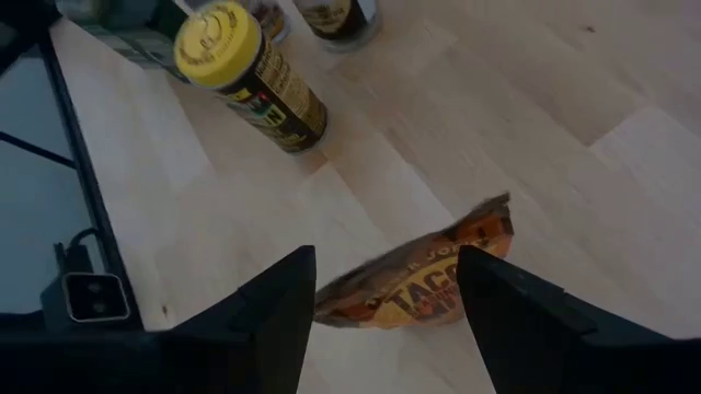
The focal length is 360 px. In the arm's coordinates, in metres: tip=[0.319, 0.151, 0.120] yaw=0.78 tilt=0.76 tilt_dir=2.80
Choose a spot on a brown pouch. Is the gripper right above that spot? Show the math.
Brown pouch: pixel (398, 291)
Going straight down, the gripper lands at: (395, 261)
Error right in the picture ≈ -0.006 m
Error up in the picture ≈ -0.008 m
Picture right, in the arm's axes = (cos(yaw), sin(yaw)) = (cos(0.78), sin(0.78)) = (0.711, 0.703)
Picture up, in the arm's axes = (-sin(yaw), cos(yaw)) = (-0.703, 0.711)
Move = error right · picture right + error up · picture up = -0.006 · (0.711, 0.703) + (-0.008) · (-0.703, 0.711) = (0.001, -0.010) m
New position = tip + move = (0.319, 0.151) + (0.001, -0.010) = (0.320, 0.141) m
Length of the move = √(0.001² + (-0.010)²) = 0.010 m
Lined up (within 0.02 m)? 0.010 < 0.02, so yes
